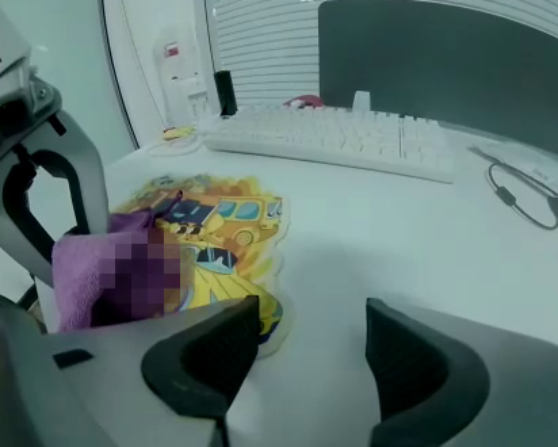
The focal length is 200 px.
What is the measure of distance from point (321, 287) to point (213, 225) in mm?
110

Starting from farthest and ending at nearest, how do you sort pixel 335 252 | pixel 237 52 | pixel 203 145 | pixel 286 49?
pixel 237 52 > pixel 286 49 > pixel 203 145 > pixel 335 252

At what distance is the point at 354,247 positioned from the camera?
0.15 m

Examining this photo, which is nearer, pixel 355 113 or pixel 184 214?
pixel 184 214

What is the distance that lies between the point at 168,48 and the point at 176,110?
492 mm

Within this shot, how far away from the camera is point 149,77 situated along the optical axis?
1168 millimetres

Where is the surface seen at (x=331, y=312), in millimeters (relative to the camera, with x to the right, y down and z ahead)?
(30, 53, 116)

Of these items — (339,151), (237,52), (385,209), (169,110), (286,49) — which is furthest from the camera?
(169,110)

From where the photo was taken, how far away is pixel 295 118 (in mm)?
298

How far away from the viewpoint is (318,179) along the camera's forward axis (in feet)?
0.73

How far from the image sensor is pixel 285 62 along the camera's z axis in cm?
43.3

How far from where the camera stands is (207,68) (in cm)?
53.1

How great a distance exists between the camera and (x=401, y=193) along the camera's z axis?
0.19m

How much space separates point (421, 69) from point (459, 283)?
0.41 meters

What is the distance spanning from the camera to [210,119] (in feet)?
1.56

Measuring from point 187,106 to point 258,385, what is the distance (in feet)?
5.83

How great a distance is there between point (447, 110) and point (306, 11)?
0.39 meters

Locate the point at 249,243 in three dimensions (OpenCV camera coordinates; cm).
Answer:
(-2.3, 1.6, 16.4)

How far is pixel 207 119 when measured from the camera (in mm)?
476

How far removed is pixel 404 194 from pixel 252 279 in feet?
0.55

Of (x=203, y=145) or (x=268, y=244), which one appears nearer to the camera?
(x=268, y=244)

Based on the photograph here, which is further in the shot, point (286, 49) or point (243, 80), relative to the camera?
point (243, 80)

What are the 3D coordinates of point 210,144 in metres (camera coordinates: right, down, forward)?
(-0.114, -0.127, 0.315)
